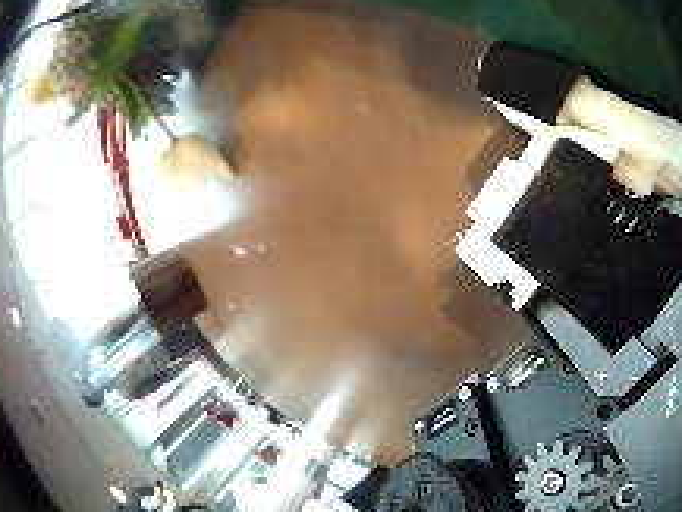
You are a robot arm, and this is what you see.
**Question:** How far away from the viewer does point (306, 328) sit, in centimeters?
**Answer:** Approximately 18.9 centimeters.

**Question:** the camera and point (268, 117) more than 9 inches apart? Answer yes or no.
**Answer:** No.

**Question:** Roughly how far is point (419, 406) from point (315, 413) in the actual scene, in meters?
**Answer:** Approximately 0.223 meters.

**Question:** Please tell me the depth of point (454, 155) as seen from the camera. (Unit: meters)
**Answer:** Approximately 0.070 meters.

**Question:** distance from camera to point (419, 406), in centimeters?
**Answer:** Approximately 15.8 centimeters.

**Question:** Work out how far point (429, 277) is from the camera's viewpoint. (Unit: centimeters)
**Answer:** Approximately 10.0 centimeters.

